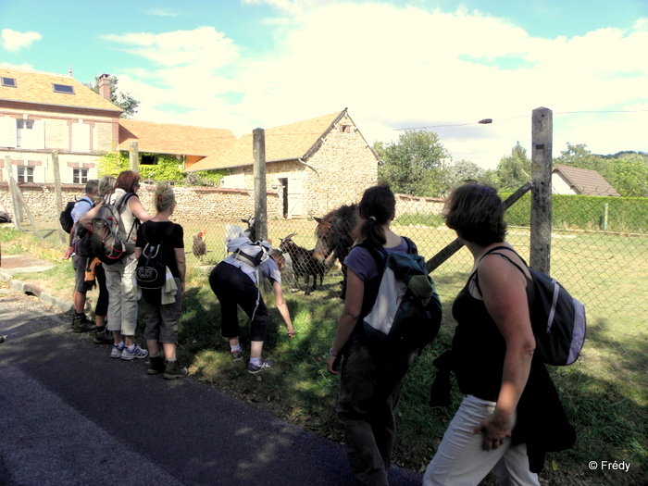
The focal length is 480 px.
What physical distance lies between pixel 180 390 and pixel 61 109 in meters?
38.5

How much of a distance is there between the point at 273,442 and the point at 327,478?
2.07 feet

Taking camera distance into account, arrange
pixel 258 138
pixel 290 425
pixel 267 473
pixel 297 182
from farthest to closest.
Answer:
pixel 297 182 > pixel 258 138 > pixel 290 425 > pixel 267 473

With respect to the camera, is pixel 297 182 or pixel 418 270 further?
pixel 297 182

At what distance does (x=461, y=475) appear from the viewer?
210 centimetres

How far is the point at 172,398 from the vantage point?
446cm

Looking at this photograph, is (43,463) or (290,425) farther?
(290,425)

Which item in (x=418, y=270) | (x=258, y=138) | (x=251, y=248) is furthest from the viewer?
(x=258, y=138)

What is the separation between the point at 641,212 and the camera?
15.1 m

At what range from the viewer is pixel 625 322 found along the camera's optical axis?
616cm

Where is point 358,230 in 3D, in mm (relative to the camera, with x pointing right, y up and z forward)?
(208, 78, 2877)

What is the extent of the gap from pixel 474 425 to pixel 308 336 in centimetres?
351

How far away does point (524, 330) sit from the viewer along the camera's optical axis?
192 centimetres

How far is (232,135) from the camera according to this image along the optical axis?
152 feet

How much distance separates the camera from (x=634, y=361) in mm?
4445

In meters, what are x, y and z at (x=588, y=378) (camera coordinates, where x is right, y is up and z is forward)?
(2.18, -1.12, 3.96)

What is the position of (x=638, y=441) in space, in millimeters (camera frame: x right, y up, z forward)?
(2153, -1357, 3281)

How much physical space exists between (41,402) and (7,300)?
5036 mm

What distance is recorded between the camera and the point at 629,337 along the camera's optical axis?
17.8ft

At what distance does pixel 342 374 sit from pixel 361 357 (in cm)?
23

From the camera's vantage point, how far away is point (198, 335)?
6027mm

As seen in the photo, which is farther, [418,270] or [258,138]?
[258,138]

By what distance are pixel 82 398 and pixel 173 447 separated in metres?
1.40
